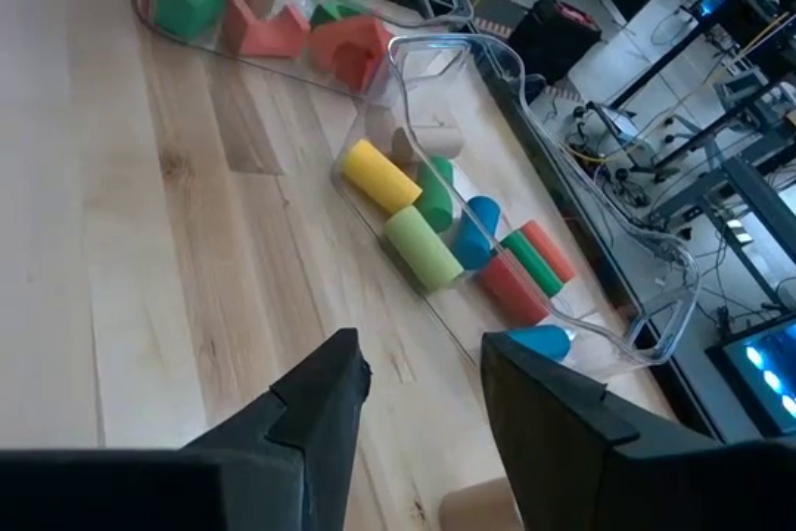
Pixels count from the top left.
how far till the fingertips are even with the plain light wooden cylinder @ (478, 508)
Give it in m. No need to be exact. Answer in JSON.
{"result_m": 0.09}
In the gripper's frame, what is the left/right and up/down move toward the green block @ (183, 21)? Give it in m. No need to be exact. Answer in JSON. Positive means left and up.
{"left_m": 0.16, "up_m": 0.10}
My fingers vs the plain light wooden cylinder @ (478, 508): how far apart, left to right? Give it in m. No need to be exact. Answer in JSON. Use signs: + is left.
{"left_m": -0.04}
wrist camera vertical offset from the gripper's centerline to the plain light wooden cylinder @ (478, 508)
Give it in m. No need to be exact. Answer in JSON. Count up as positive.
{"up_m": -0.15}
The gripper needs to line up with the blue block @ (470, 248); what side-to-side move does that take? Give it in m. No need to be exact. Answer in JSON. Count left as positive.
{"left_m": -0.06}
